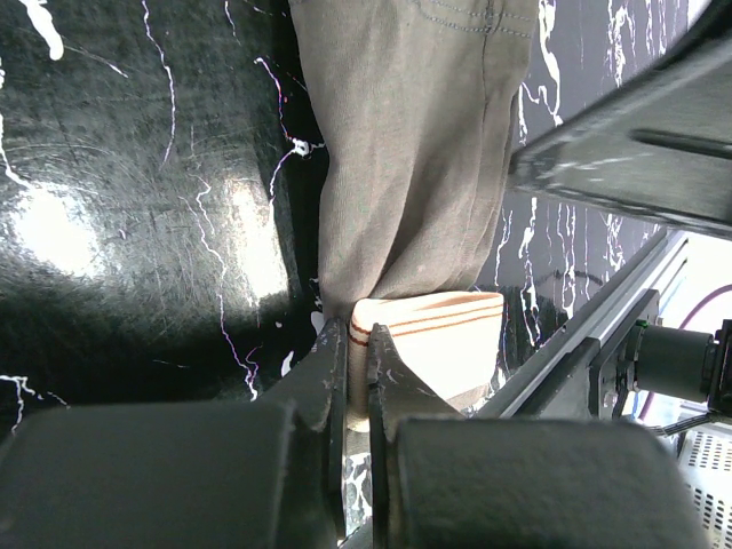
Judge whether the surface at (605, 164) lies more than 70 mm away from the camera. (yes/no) yes
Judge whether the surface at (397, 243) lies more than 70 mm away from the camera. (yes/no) yes
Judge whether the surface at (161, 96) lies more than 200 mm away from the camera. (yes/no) no
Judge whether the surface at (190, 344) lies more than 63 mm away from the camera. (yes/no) yes
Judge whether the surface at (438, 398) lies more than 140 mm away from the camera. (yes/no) no
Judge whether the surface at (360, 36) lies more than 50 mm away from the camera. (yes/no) yes
